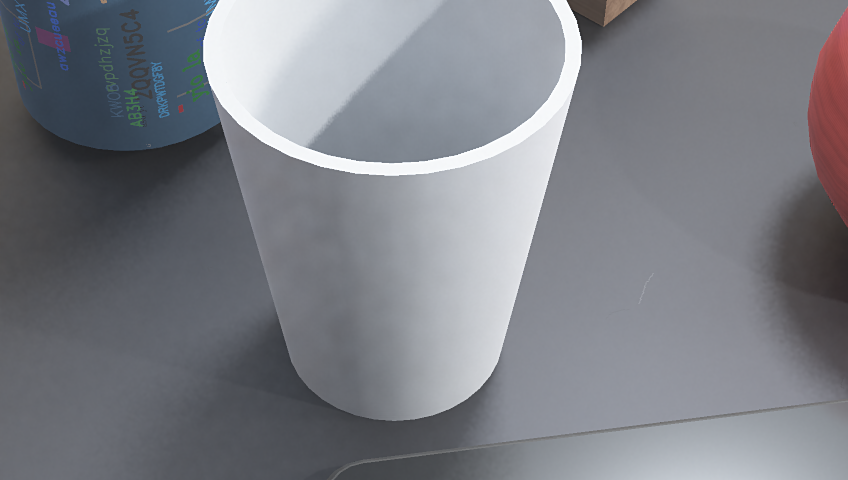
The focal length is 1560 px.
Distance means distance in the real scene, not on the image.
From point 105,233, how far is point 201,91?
4.2 centimetres

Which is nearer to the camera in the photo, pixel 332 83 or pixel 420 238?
pixel 420 238

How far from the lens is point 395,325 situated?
0.311m

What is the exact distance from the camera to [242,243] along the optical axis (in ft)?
1.239

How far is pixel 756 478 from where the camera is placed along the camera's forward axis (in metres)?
0.324

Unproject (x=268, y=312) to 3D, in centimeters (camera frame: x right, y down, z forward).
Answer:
(-3.6, 1.7, 36.3)

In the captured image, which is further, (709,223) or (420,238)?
(709,223)

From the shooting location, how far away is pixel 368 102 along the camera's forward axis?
342 mm

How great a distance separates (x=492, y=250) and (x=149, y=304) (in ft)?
0.331

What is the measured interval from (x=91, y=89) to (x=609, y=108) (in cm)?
13.3

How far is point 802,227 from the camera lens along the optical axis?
38.3 cm

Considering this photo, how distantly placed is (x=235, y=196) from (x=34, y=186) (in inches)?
1.98

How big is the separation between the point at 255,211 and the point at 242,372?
60 mm

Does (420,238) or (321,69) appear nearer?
(420,238)

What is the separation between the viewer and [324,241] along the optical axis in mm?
291

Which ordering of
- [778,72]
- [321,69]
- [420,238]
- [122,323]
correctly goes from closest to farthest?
[420,238] → [321,69] → [122,323] → [778,72]

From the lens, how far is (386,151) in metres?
0.352

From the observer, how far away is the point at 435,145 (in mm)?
349

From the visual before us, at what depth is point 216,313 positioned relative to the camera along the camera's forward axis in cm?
36.3

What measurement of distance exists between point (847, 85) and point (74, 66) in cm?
17.8

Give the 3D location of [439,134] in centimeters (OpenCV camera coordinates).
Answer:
(0.3, -2.3, 34.7)

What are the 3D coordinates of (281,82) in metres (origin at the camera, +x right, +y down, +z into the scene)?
(-0.030, -0.033, 0.325)

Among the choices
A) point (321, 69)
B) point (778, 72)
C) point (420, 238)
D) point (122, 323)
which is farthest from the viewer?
point (778, 72)
